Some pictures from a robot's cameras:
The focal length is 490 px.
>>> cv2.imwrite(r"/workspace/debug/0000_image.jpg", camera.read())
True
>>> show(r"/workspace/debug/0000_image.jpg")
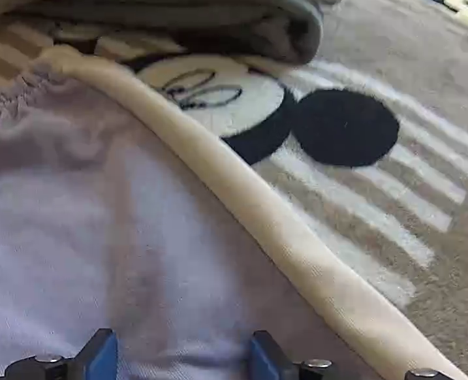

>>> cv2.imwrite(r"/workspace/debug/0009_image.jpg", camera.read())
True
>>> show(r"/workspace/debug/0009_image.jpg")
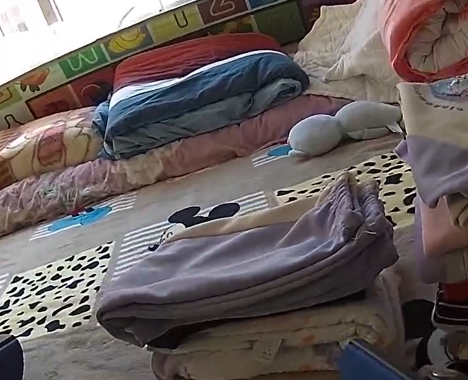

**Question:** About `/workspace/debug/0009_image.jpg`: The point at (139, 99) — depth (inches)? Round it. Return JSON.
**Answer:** {"result_in": 51}

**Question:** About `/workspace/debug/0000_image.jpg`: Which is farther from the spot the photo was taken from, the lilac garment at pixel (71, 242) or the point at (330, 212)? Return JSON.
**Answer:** {"result": "point at (330, 212)"}

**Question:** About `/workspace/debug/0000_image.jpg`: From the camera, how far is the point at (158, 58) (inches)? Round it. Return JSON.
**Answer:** {"result_in": 11}

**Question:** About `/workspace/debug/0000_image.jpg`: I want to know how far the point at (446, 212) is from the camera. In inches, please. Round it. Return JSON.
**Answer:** {"result_in": 8}

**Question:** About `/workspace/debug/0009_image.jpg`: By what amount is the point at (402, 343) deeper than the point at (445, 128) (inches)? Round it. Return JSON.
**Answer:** {"result_in": 3}

